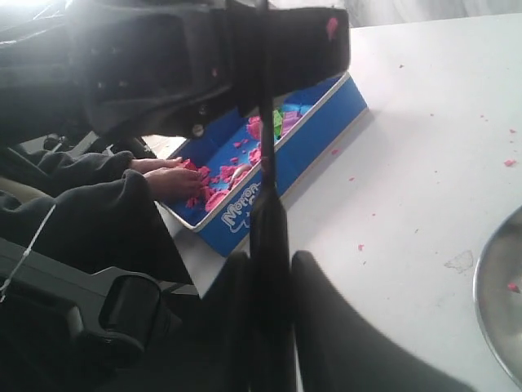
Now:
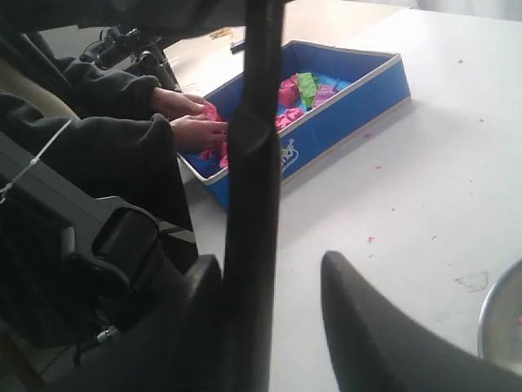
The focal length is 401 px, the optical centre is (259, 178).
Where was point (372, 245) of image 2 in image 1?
[363, 252]
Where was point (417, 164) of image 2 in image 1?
[386, 167]
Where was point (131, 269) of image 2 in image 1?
[142, 334]
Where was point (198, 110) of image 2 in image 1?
[172, 164]
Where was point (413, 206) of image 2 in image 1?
[392, 206]
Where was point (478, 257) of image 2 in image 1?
[459, 239]
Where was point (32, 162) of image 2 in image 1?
[25, 254]
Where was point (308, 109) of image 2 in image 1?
[278, 137]
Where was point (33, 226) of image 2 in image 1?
[39, 316]
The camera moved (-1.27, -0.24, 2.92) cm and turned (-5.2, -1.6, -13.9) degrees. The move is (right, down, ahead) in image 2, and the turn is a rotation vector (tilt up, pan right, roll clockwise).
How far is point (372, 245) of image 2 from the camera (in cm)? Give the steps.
Match in image 1: (363, 252)
Lens distortion: small
With the camera's turn undone = (363, 252) rotated by (5.2, 1.6, 13.9) degrees = (357, 239)
Parallax in x = 357 − 372 = -15 px
Pixels from centre = 357 − 259 = 98 px
Depth = (focal length × move right − pixels from centre × move ahead) ÷ parallax = (401 × (-1.27) − 98 × 2.92) ÷ (-15) = (-509.27 − 286.16) ÷ (-15) = -795.43 ÷ (-15) = 53.0 cm
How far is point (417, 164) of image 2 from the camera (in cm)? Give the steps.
Match in image 1: (386, 167)
Lens distortion: small
With the camera's turn undone = (386, 167) rotated by (5.2, 1.6, 13.9) degrees = (402, 163)
Parallax in x = 402 − 417 = -15 px
Pixels from centre = 402 − 259 = 143 px
Depth = (focal length × move right − pixels from centre × move ahead) ÷ parallax = (401 × (-1.27) − 143 × 2.92) ÷ (-15) = (-509.27 − 417.56) ÷ (-15) = -926.83 ÷ (-15) = 61.8 cm
